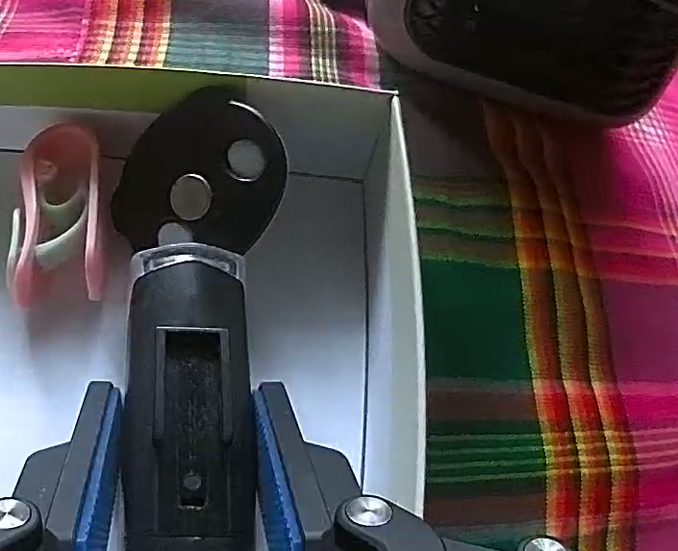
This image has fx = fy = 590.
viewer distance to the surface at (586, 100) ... 19 cm
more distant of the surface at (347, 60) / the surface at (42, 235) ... The surface at (347, 60)
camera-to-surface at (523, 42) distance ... 17 cm
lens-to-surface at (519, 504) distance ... 14 cm
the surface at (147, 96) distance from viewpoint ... 14 cm
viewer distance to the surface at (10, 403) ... 12 cm
